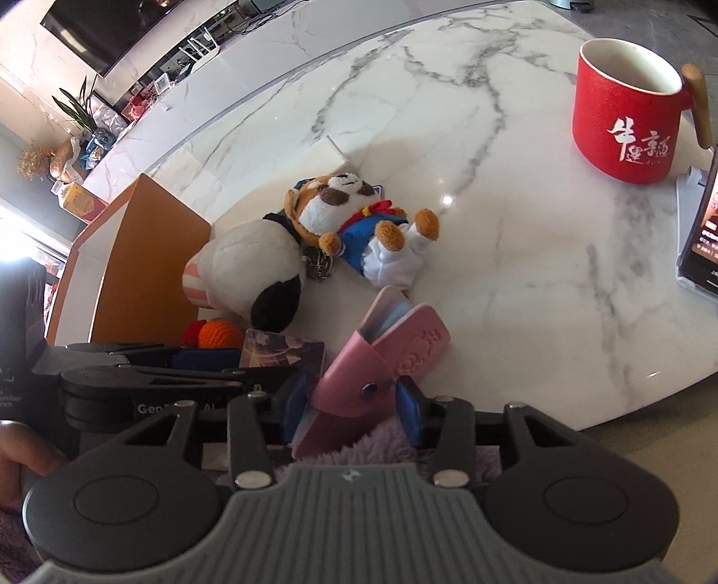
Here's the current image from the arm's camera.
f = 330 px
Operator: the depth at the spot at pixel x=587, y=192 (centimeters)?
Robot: 20.9 cm
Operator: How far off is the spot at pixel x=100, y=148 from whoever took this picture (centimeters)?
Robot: 160.7 cm
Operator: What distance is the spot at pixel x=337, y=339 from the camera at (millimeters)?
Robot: 254 mm
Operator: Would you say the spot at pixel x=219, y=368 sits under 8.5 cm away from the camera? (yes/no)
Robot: no
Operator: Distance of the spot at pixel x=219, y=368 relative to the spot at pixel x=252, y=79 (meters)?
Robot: 1.778 m
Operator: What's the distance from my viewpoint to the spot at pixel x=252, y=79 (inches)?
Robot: 56.3 in
